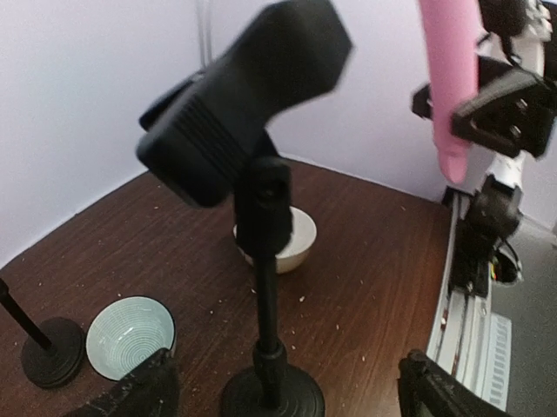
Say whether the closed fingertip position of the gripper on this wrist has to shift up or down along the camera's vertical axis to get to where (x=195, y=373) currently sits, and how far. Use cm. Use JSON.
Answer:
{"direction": "down", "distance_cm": 13.0}

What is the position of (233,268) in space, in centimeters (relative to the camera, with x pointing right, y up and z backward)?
(-8.0, -7.7, -43.8)

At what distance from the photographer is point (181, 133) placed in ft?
0.233

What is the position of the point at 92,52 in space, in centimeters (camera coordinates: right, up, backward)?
(-42.4, 36.2, -47.6)

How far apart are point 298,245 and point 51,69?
0.603 m

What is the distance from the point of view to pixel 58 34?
390 mm

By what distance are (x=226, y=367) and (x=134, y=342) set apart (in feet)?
0.384

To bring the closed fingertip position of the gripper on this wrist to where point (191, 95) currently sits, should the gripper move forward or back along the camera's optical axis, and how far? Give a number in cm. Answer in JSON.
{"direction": "back", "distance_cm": 2.0}

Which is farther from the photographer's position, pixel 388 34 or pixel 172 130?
pixel 388 34

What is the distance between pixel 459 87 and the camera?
14.4 cm

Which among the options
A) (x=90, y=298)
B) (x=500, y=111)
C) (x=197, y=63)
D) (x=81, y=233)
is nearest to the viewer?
(x=500, y=111)

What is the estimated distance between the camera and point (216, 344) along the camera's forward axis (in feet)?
1.090

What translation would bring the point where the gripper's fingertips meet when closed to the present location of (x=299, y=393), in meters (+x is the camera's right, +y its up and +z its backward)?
(0.013, -0.133, -0.177)

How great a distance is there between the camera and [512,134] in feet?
0.523

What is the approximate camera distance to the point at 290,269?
0.405 m

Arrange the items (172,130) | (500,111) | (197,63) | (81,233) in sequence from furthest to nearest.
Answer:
(197,63) > (81,233) > (500,111) > (172,130)

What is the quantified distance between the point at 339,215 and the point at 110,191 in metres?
0.546

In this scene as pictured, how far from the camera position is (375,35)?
1.744ft

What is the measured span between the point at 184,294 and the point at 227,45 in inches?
26.99

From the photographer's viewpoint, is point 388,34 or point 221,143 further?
point 388,34

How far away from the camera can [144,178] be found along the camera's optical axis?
665mm

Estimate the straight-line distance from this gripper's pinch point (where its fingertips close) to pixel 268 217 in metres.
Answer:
0.057

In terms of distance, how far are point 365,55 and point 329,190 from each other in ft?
1.049

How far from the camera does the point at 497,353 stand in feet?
0.976

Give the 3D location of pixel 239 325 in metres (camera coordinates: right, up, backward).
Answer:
(-0.059, -0.139, -0.357)

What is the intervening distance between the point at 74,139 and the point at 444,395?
71.6cm

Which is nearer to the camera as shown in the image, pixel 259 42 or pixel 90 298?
pixel 259 42
